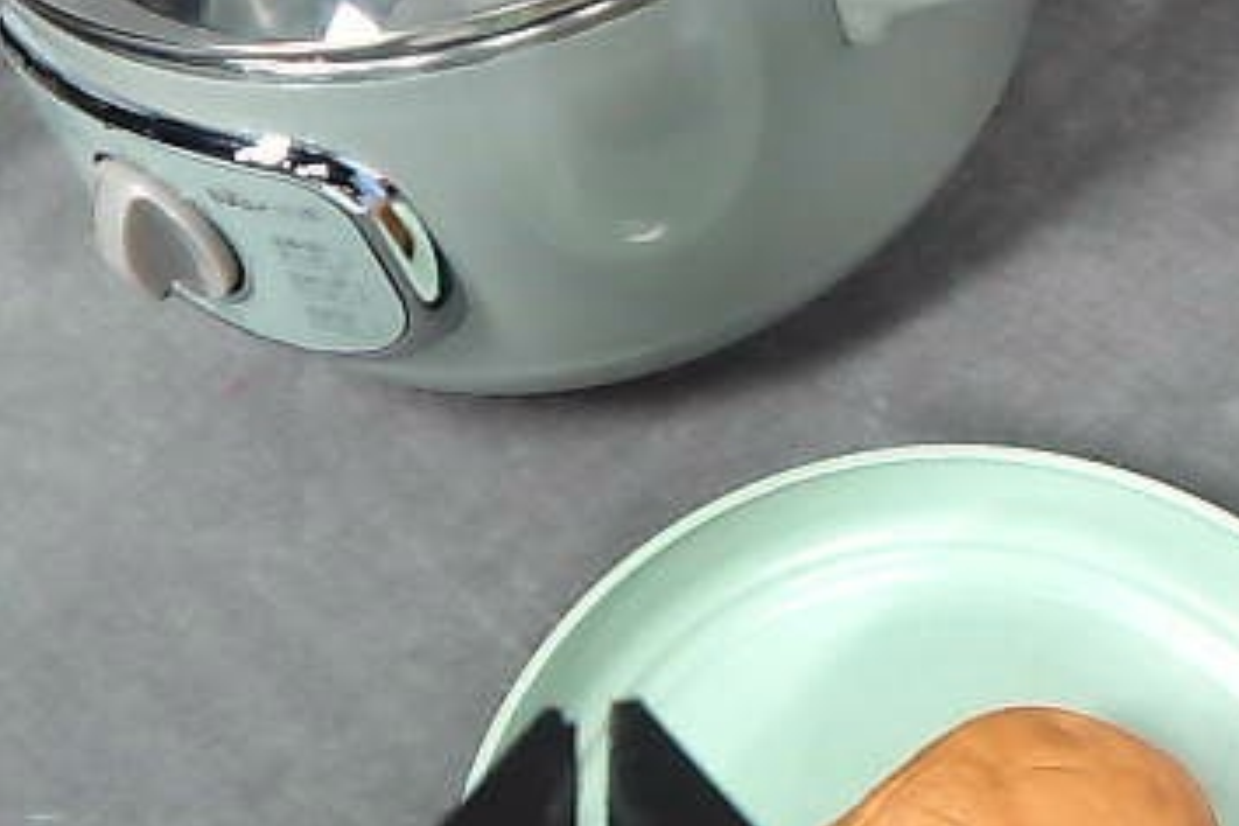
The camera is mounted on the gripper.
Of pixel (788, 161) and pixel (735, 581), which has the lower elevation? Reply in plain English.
It's pixel (735, 581).
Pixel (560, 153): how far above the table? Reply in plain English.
It's 102 millimeters up.
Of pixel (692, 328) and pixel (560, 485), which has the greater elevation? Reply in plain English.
It's pixel (692, 328).
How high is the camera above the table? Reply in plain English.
It's 335 millimeters up.
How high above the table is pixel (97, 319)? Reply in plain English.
It's 0 millimeters up.
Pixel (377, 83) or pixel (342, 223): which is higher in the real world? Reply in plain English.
Pixel (377, 83) is higher.
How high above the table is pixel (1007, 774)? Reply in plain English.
Its height is 61 millimeters.
